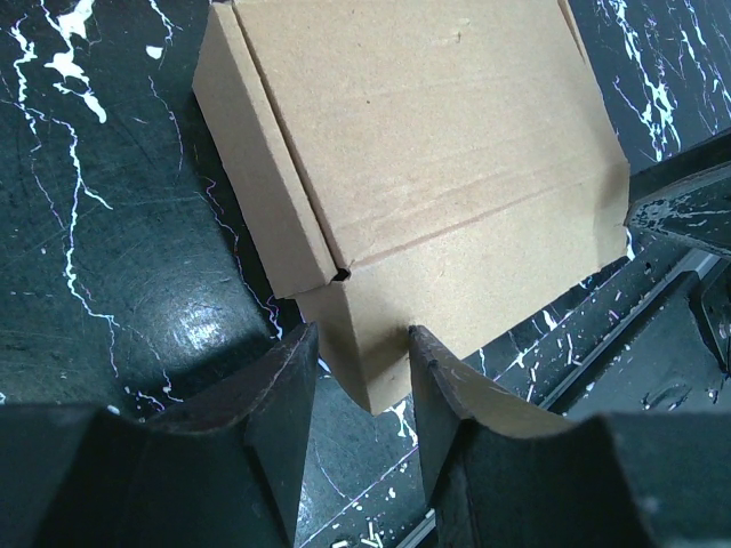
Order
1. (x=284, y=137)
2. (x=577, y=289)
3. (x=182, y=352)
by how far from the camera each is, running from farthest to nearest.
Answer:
(x=577, y=289)
(x=182, y=352)
(x=284, y=137)

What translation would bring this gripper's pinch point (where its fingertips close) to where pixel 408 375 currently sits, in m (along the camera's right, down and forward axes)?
(0.016, 0.014, 0.004)

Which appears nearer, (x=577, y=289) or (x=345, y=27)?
(x=345, y=27)

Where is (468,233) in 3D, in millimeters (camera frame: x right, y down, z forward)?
(37, -16, 164)

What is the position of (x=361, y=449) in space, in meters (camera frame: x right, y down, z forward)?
(-0.002, 0.073, 0.189)

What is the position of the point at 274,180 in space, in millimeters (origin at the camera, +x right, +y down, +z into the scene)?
(-28, -30, 136)

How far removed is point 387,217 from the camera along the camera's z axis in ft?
0.48

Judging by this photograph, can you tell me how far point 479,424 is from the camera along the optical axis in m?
0.07

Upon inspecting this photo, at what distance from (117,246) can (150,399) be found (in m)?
0.05

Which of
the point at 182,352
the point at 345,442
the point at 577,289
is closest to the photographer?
the point at 182,352

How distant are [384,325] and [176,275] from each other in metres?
0.08

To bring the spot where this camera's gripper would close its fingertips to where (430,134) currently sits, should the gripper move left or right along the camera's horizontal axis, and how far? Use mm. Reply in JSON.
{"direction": "right", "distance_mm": 25}

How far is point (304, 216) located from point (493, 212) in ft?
0.26

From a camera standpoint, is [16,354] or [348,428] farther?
[348,428]

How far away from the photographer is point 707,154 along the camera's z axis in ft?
0.70

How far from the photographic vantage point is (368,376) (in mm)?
143

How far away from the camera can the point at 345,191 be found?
0.14 m

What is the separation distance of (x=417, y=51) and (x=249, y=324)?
0.398 ft

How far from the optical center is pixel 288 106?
0.441ft

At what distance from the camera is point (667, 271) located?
36.4cm

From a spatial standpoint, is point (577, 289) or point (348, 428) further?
point (577, 289)

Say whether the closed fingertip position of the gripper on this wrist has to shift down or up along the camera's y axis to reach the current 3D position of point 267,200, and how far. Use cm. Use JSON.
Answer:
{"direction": "up", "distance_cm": 4.5}

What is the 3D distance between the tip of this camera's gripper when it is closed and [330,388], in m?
0.05

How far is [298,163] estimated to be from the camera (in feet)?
0.44

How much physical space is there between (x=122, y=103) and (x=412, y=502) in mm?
214

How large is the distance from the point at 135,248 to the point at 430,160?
10.9 cm

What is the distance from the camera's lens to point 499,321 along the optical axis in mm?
176
